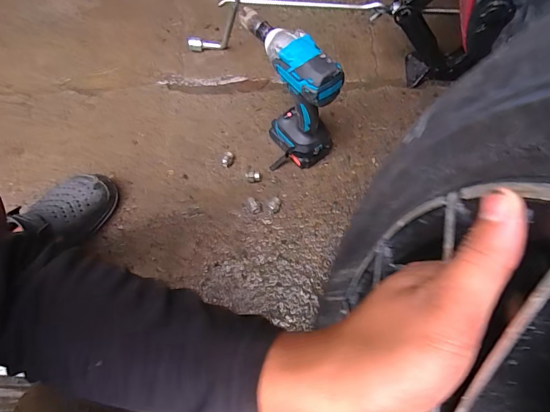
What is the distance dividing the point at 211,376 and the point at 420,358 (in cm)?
10.1

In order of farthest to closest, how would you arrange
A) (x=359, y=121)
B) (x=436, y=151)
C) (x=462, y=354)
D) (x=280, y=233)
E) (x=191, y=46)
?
1. (x=191, y=46)
2. (x=359, y=121)
3. (x=280, y=233)
4. (x=436, y=151)
5. (x=462, y=354)

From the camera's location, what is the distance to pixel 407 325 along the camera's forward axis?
0.141 metres

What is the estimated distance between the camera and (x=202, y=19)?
2.893 ft

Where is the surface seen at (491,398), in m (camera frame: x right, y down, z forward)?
(0.085, 0.076, 0.137)

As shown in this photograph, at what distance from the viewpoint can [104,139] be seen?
72.3 cm

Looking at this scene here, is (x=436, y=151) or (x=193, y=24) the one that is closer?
(x=436, y=151)

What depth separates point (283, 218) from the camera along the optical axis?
626 mm

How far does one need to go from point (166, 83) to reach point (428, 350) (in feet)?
2.612

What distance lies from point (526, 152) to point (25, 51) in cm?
110.1

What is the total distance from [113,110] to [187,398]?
2.352 ft

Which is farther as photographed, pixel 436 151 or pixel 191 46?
pixel 191 46

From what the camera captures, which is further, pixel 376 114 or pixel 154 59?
pixel 154 59

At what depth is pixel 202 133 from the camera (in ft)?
2.378

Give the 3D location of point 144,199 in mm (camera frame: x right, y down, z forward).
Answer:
(-249, -12, 662)

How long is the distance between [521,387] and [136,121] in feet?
2.505

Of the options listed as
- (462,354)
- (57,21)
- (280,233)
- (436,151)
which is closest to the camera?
(462,354)

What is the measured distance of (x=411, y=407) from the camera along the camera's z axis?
135mm

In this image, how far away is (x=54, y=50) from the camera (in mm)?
877

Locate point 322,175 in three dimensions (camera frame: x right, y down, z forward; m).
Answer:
(0.090, -0.058, 0.661)

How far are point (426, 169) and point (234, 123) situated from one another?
22.08 inches

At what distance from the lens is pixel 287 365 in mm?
159

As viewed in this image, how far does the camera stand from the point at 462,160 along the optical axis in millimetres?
188
